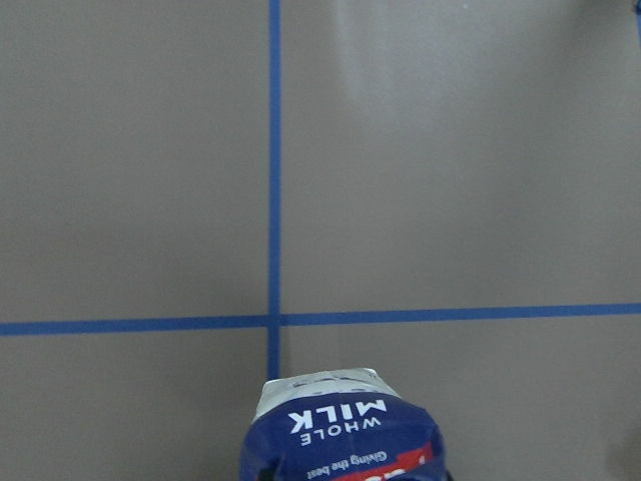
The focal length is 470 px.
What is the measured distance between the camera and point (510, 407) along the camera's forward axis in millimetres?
402

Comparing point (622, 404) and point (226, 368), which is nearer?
point (226, 368)

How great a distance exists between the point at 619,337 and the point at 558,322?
0.209ft

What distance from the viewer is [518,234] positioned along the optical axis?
0.43m

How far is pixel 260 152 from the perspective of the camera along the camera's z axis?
40.8cm

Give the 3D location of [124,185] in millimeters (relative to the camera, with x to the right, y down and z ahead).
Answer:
(-161, -47, 383)

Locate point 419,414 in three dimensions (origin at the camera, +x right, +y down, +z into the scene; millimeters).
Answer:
(41, 72, 197)

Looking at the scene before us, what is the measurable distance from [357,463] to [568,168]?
0.40 meters

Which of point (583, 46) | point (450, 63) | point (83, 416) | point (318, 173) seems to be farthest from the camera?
point (583, 46)

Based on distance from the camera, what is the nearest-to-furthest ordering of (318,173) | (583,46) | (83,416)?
1. (83,416)
2. (318,173)
3. (583,46)

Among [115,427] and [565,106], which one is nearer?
[115,427]

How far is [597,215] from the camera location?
0.45 metres

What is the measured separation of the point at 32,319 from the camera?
0.35 m

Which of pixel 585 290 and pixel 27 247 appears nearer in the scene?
pixel 27 247

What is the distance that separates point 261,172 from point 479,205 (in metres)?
0.20

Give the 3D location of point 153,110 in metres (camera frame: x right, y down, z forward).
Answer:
(-0.143, -0.113, 0.399)

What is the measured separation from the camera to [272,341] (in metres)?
0.38

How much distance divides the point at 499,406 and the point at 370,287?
0.496 ft

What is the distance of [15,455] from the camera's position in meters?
0.34

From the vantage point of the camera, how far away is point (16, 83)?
383 millimetres

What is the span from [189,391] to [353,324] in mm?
141

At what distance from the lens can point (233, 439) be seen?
0.36 metres

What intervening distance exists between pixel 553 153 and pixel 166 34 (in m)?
0.38
